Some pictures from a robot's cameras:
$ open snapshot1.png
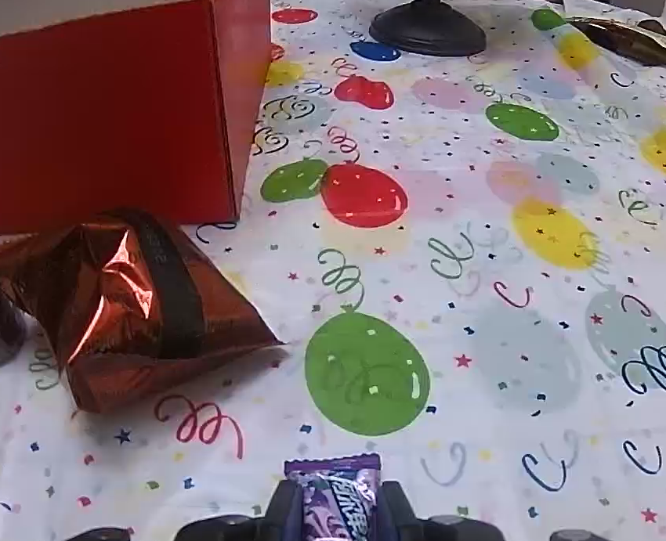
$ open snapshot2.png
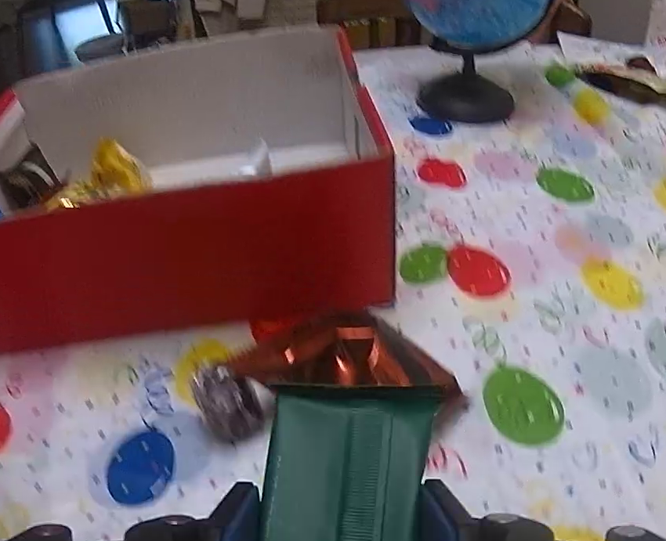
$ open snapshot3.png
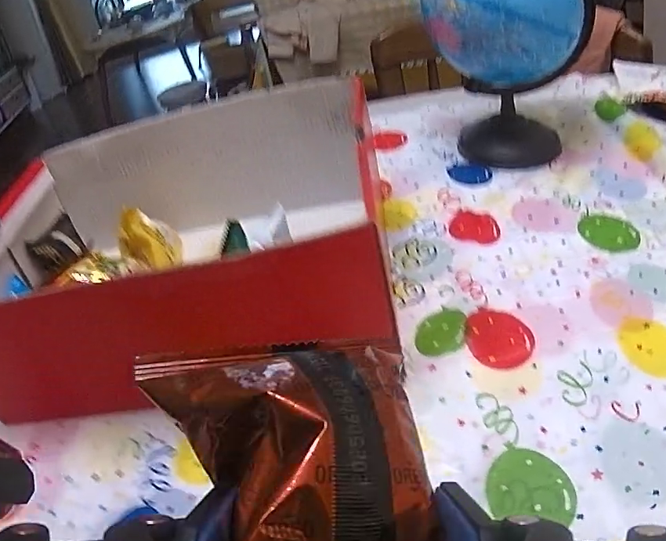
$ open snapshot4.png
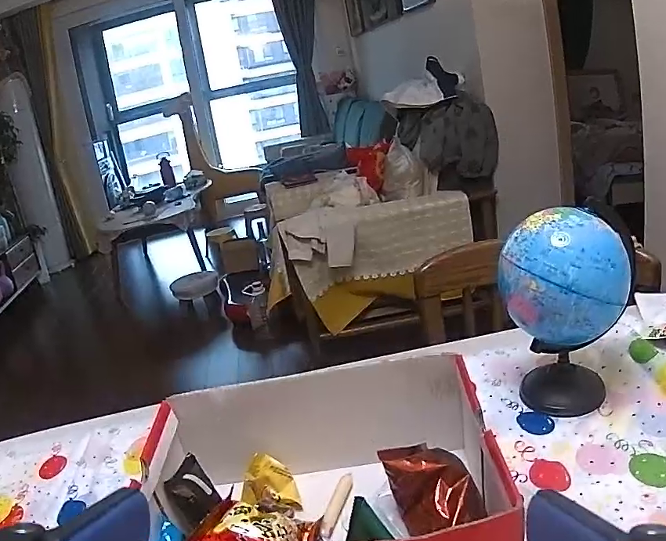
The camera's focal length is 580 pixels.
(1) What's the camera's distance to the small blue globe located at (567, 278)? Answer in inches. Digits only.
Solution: 19.8
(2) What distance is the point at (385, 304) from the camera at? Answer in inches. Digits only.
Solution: 91.7
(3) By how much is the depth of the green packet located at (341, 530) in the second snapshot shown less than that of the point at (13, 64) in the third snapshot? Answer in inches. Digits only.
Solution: 149.4
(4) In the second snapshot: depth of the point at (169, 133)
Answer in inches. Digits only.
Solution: 18.8
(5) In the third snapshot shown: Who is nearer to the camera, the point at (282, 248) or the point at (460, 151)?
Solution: point at (282, 248)
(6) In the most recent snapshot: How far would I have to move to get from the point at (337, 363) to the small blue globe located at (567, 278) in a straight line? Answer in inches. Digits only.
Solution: 71.8
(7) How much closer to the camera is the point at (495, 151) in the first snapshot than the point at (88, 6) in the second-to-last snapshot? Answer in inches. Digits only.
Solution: 153.0
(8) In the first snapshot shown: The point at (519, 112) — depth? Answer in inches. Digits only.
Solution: 14.2
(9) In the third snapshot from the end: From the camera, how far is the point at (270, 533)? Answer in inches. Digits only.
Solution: 4.5
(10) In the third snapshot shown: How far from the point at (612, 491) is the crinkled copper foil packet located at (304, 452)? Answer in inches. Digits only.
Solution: 7.6
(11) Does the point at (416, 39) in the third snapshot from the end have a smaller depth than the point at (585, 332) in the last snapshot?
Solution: no
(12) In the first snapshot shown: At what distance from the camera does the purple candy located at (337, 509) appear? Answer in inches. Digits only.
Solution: 5.3
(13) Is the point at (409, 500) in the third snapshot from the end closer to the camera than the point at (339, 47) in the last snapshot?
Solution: yes
